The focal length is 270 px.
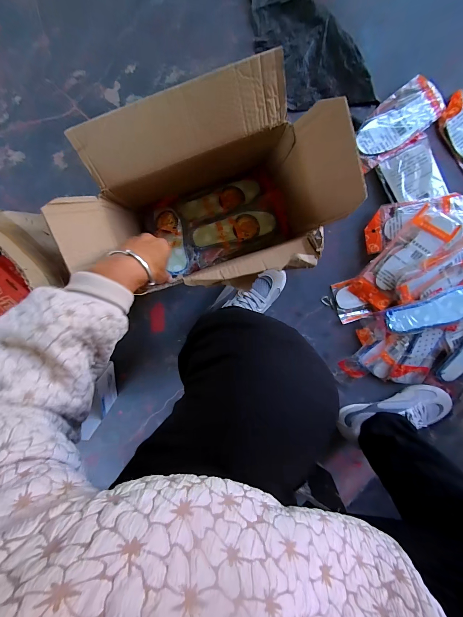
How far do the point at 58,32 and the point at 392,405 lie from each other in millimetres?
1013

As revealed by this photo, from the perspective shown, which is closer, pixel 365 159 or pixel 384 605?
pixel 384 605

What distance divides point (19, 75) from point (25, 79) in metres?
0.013

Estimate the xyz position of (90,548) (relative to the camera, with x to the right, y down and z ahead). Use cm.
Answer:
(-5.4, 9.2, 10.3)

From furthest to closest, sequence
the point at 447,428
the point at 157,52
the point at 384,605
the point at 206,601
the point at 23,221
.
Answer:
the point at 447,428 > the point at 157,52 > the point at 23,221 > the point at 384,605 > the point at 206,601

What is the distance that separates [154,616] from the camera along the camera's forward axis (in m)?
0.093

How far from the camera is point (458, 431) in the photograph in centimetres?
58.4

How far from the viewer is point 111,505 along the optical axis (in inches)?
4.85

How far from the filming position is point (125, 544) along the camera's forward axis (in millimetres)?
107

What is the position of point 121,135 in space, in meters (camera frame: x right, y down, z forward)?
(-0.139, -0.218, 0.341)

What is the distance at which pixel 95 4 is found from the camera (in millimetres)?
504

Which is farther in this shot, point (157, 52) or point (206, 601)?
point (157, 52)

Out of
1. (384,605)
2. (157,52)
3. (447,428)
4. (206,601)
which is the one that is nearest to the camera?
(206,601)

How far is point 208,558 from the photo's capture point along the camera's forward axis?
0.116 m

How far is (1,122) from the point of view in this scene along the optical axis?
55.1cm

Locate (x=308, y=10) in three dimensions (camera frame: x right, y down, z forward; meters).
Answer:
(0.141, -0.542, 0.493)

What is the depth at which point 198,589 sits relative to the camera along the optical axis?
0.348 feet

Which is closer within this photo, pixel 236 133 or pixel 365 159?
pixel 236 133

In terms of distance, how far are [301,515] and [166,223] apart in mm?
461

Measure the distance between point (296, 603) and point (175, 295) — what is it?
53.0 centimetres

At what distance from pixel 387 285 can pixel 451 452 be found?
1.242 ft

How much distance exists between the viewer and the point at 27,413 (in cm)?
20.1

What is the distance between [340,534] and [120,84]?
0.746 m
